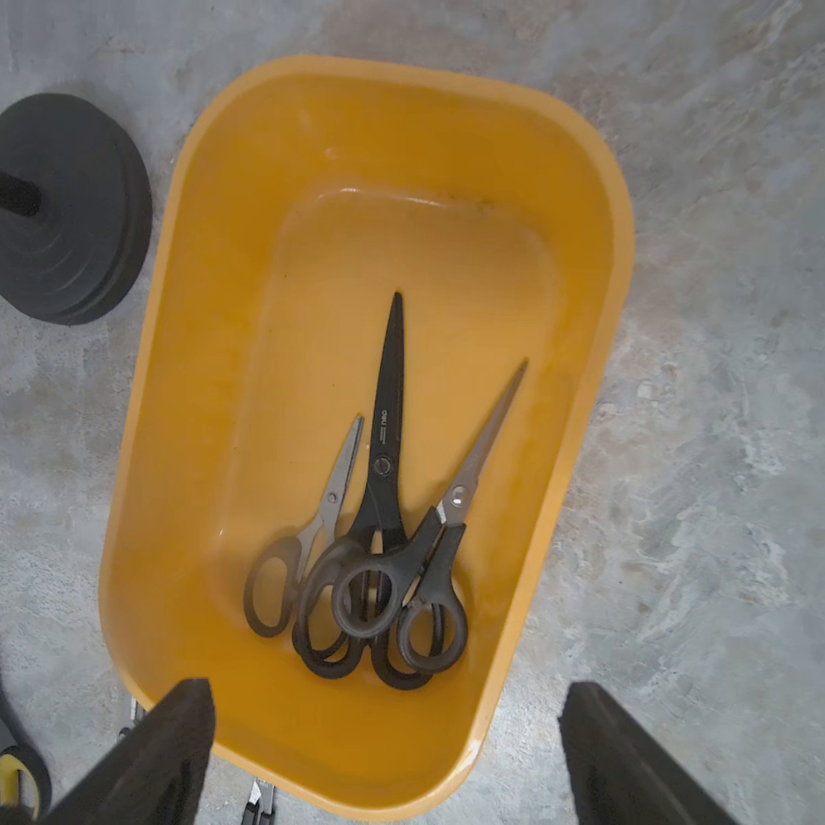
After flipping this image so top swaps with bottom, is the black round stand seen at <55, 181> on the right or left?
left
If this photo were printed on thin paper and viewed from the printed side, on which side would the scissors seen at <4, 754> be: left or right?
left
